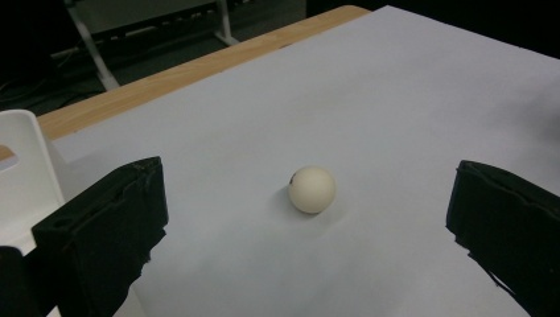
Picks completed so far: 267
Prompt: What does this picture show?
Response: A gripper's view of a pale ball on a light tabletop, with part of a white container at the left.

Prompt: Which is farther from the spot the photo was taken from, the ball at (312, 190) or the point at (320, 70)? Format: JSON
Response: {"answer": "point at (320, 70)"}

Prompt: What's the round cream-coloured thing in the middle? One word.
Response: Ball

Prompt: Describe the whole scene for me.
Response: A small off-white ball sits on a pale tabletop with a wooden edge, between two dark gripper fingers. Part of a white plastic container shows at the left edge. The background beyond the table is dark, with some light-coloured legs visible.

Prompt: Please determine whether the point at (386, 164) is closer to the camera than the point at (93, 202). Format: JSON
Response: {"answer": false}

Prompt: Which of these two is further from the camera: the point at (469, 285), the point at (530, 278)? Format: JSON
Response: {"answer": "point at (469, 285)"}

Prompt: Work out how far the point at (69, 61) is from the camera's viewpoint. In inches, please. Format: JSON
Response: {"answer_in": 61.9}

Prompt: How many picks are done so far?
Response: 267 picks

